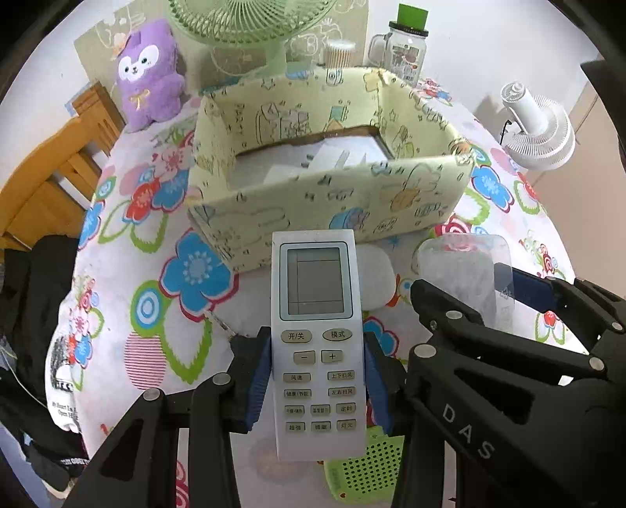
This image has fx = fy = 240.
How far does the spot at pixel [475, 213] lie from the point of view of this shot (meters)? The spot at pixel [475, 213] lies at roughly 0.23 meters from the camera.
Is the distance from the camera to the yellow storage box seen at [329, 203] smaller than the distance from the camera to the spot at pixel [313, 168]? yep
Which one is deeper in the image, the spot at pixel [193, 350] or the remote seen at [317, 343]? Of the remote seen at [317, 343] and the spot at pixel [193, 350], the camera is farther from the spot at pixel [193, 350].
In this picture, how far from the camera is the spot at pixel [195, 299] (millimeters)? The depth of the spot at pixel [195, 299] is 195 millimeters.
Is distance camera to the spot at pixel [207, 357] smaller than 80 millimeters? nope
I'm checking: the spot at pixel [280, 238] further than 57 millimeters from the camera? yep
